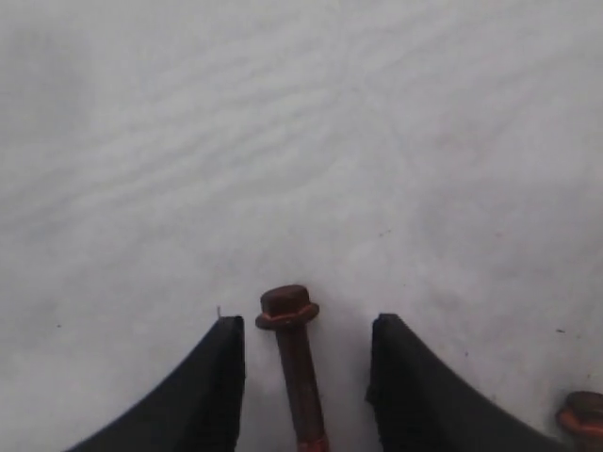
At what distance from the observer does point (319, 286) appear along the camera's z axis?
153mm

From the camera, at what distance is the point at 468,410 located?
0.234ft

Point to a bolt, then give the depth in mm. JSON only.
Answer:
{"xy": [293, 352], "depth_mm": 144}

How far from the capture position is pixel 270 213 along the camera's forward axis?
0.153 m

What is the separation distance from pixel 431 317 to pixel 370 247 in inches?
1.21

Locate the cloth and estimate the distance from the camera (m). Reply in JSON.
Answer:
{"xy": [283, 140], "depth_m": 0.154}

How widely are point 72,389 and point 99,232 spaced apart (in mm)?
53

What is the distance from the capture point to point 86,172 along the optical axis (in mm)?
154

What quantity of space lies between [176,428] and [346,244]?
95mm

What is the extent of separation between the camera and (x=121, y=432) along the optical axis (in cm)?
6.6

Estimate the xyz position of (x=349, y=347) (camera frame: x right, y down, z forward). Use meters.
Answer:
(0.014, 0.048, 0.153)

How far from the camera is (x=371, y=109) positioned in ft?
0.503

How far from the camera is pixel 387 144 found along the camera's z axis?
0.153 m

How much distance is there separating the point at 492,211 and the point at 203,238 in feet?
0.318

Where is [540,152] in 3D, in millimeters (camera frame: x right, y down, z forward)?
(77, -17, 153)

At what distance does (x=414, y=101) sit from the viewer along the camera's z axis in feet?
0.503
